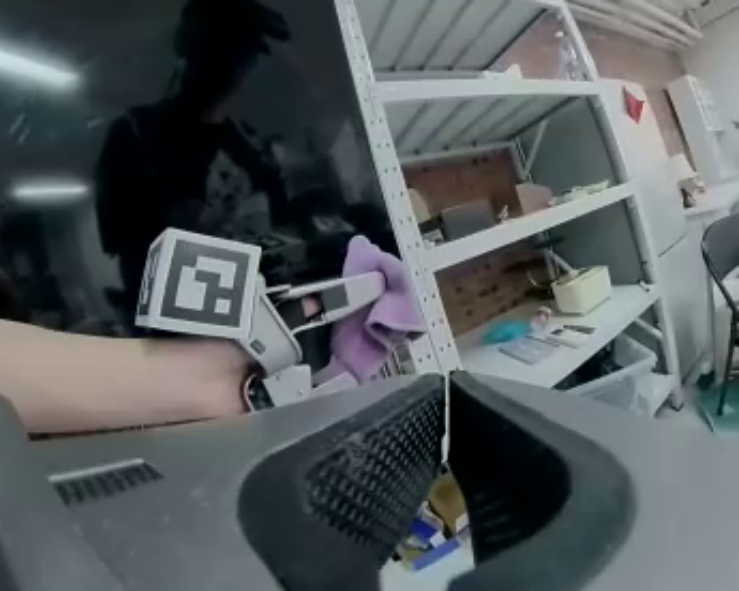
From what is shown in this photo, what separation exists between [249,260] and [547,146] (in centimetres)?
155.5

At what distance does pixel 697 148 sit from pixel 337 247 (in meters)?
4.195

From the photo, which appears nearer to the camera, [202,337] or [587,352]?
[202,337]

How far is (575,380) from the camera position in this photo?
1056 mm

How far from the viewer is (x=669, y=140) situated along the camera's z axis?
2144 mm

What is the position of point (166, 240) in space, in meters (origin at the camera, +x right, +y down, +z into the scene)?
(-0.133, -0.029, 0.200)

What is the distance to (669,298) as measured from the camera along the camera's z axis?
1.101 metres

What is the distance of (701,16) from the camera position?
1.608m

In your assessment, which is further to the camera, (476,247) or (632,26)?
(632,26)

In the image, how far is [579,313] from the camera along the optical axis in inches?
41.45

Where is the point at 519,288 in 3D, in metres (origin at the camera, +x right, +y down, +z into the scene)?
(0.771, -0.016, 1.570)

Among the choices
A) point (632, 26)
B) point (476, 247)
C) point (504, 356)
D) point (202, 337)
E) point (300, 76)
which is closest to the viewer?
point (202, 337)

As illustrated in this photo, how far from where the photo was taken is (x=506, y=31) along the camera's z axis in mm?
1022

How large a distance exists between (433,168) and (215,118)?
50.41 inches

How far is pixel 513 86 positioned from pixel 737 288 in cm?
138.4

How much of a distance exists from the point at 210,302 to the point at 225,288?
1.4cm

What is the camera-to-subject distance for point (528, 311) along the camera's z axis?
1.404 metres

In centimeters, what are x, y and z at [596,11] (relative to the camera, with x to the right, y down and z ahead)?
(187.5, -240.6, 161.4)

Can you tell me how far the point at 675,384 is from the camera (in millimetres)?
1046

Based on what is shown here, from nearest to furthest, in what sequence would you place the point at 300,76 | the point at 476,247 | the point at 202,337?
1. the point at 202,337
2. the point at 300,76
3. the point at 476,247

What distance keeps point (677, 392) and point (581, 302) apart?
727 millimetres

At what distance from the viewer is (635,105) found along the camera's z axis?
3.270ft

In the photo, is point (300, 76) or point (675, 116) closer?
point (300, 76)
